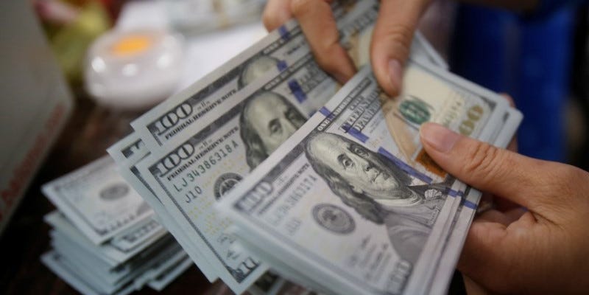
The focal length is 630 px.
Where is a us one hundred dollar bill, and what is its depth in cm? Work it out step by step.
Location: (136, 180)
Edge pixels: (117, 143), (213, 280)
Size in the image = √((213 − 117)² + (280 − 143)²) = 167 px
True size ≈ 6.4 cm
Depth = focal length × true size / size in the image = 630 × 6.4 / 167 = 24.1 cm
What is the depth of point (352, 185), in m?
0.248
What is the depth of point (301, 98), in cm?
29.1
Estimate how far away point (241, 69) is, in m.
0.279
